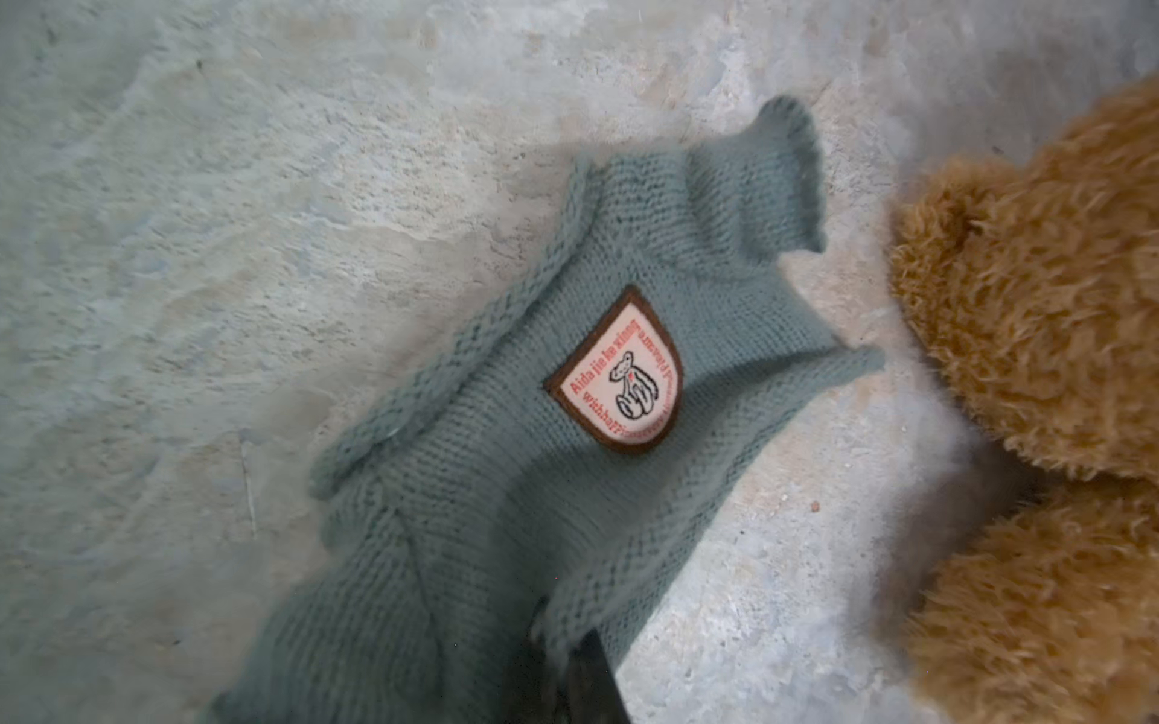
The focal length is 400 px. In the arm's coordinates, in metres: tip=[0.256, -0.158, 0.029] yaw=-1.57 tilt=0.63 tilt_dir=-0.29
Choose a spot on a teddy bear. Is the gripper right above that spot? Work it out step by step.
Teddy bear: at (1028, 250)
Going straight down, the gripper lands at: (538, 584)
Error right in the picture ≈ 0.140 m
Error up in the picture ≈ 0.090 m
Picture right, in the arm's axes = (cos(yaw), sin(yaw)) = (cos(-1.57), sin(-1.57)) = (0.001, -1.000)
Picture up, in the arm's axes = (-sin(yaw), cos(yaw)) = (1.000, 0.001)
Move = error right × picture right + error up × picture up = 0.140 × (0.001, -1.000) + 0.090 × (1.000, 0.001) = (0.090, -0.140) m
Target = tip + move = (0.256, -0.158) + (0.090, -0.140) = (0.346, -0.298) m
Distance to move = √(0.090² + (-0.140)²) = 0.166 m
Lined up (within 0.02 m)? 0.166 ≥ 0.02, so no
